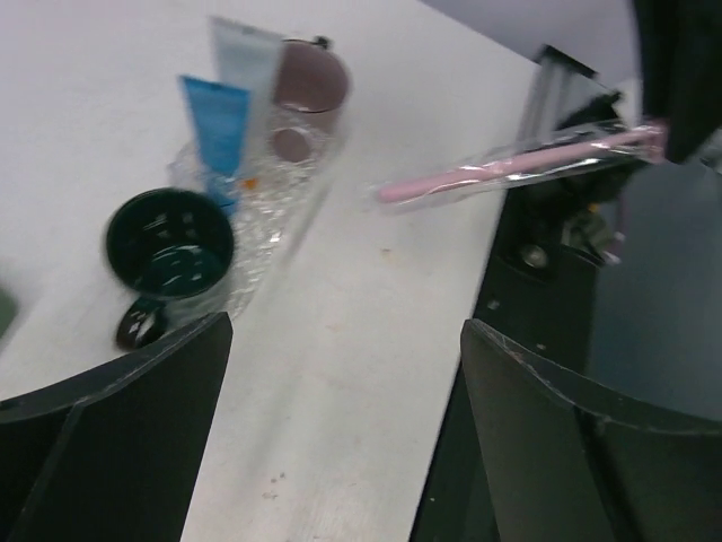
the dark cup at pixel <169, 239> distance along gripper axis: 17 cm.
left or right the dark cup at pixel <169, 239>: Left.
